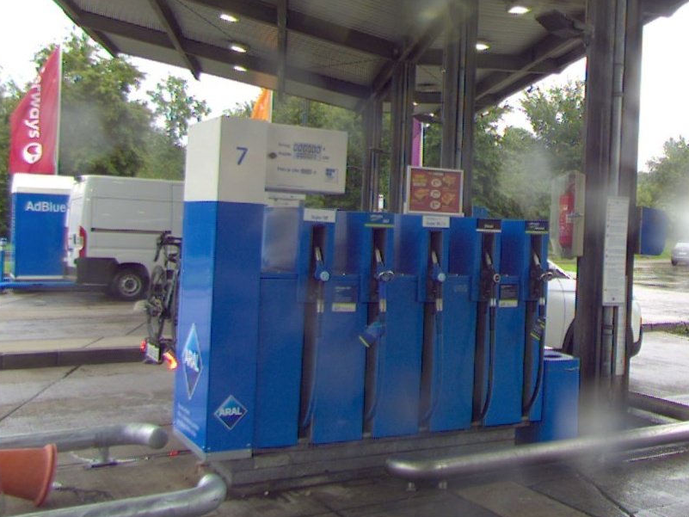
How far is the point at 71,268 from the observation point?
57.8ft

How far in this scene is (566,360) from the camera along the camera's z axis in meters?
5.88

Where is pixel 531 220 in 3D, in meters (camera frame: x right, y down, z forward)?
(1.27, -0.25, 5.63)

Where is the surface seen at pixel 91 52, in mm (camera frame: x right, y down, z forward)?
(-12712, -10136, 45291)

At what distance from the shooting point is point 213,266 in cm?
471

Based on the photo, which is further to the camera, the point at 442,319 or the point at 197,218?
the point at 442,319

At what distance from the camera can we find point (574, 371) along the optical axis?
6224 millimetres

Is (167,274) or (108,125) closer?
(167,274)

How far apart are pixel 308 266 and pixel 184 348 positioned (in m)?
0.82

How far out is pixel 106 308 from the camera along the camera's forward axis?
1521 cm

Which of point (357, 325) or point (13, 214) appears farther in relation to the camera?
point (13, 214)

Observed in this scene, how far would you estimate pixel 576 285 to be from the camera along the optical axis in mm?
6250

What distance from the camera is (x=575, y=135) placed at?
6193mm

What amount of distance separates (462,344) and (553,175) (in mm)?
1630

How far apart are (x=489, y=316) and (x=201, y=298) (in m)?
1.89

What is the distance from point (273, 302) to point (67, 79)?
1555 inches

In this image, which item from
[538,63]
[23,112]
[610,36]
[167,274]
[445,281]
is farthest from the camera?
[23,112]

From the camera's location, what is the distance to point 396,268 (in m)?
5.50

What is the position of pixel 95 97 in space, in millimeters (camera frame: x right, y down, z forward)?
(-12640, -8034, 45897)

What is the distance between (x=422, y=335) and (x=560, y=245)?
1661mm

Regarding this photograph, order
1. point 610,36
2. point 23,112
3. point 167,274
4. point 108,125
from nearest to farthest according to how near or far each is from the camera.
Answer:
point 167,274
point 610,36
point 23,112
point 108,125

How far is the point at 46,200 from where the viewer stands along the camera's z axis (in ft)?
65.4

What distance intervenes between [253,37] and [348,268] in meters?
16.3
